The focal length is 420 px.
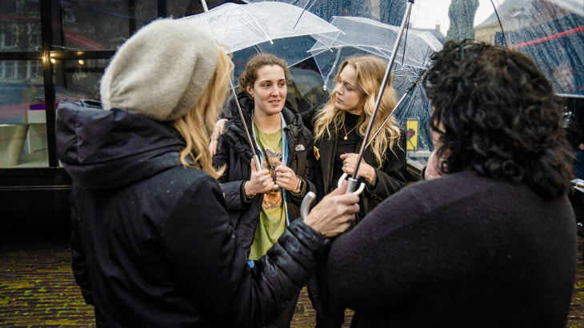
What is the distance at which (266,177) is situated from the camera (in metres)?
2.29

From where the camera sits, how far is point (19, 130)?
551 centimetres

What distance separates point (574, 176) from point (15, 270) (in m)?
5.42

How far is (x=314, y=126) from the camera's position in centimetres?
295

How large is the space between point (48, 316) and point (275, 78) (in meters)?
2.97

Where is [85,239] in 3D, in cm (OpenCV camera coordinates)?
(-64, 23, 129)

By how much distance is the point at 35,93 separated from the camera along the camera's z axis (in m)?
5.44

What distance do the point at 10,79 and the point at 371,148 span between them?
511 cm

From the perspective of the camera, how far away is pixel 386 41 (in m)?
2.96

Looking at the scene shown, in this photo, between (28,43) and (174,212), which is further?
(28,43)

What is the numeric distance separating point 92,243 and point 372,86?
2.00 m

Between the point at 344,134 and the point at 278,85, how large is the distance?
0.54 meters

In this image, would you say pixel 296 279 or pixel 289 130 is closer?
pixel 296 279

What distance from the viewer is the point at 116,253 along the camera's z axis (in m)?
1.17

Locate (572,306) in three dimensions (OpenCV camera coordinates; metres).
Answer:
(2.59, 1.32, 3.85)

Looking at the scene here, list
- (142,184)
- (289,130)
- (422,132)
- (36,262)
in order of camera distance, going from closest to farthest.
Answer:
1. (142,184)
2. (289,130)
3. (422,132)
4. (36,262)

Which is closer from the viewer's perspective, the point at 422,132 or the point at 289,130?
the point at 289,130

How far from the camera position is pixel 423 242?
979 millimetres

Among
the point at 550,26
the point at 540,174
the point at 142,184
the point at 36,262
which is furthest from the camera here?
the point at 36,262

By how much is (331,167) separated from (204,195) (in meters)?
1.59

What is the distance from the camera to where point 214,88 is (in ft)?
4.29

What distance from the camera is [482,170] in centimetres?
100

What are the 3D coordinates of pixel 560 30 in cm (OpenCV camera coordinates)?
(95, -47, 148)
